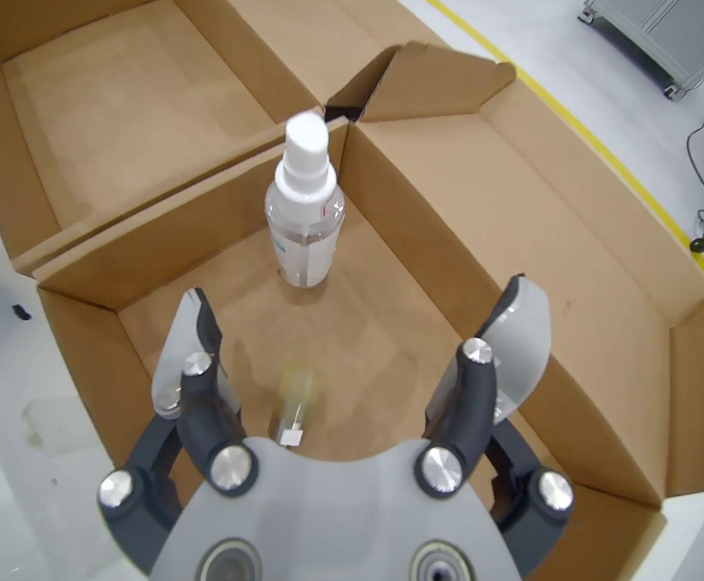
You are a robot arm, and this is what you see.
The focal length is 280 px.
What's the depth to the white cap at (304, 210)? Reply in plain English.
Around 12.0 centimeters.
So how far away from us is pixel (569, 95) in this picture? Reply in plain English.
The camera is 139.2 centimeters from pixel (569, 95).
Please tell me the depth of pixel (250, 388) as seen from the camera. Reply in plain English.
Estimated at 19.8 centimeters.
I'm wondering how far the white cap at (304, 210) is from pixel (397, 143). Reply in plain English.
Straight line: 11.9 centimeters.
